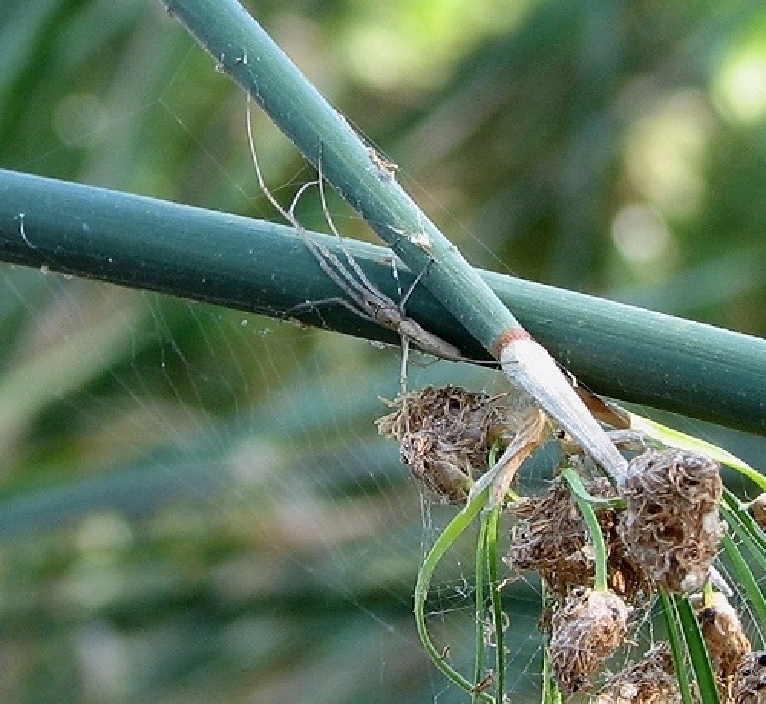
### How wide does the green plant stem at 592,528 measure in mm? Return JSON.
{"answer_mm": 1}

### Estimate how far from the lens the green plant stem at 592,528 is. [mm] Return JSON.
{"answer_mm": 183}

